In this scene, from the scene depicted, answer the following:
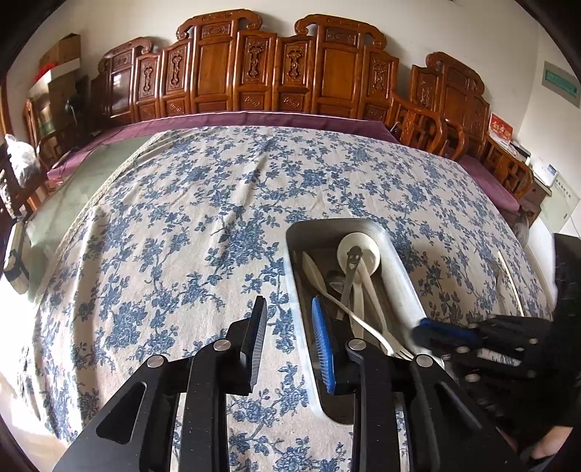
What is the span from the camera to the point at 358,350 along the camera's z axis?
0.08 meters

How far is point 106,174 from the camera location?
1.344ft

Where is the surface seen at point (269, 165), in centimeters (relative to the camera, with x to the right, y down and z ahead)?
(-4.3, -16.7, 43.1)

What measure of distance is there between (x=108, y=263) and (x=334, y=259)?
32.8cm

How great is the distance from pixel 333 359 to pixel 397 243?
0.931 feet

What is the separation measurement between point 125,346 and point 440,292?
0.41 metres

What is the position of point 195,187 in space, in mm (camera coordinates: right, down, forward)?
(-171, -107, 369)

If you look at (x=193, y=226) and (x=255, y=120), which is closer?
(x=193, y=226)

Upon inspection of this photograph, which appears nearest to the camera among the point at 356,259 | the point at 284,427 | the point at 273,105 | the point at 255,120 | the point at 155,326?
the point at 284,427

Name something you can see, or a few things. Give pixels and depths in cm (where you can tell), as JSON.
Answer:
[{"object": "pale chopstick", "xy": [510, 279]}, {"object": "large table", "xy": [208, 175], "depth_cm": 39.6}, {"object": "metal tray", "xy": [397, 263], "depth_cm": 22.3}]

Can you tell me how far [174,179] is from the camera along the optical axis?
15.18 inches

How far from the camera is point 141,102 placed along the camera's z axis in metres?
0.97

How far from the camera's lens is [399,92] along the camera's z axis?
982 mm

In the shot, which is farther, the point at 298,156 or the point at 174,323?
the point at 298,156

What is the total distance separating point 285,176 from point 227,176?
11.1 cm

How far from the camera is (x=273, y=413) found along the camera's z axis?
0.16 metres

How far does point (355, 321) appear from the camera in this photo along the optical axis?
0.681 feet

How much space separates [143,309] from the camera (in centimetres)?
21.6
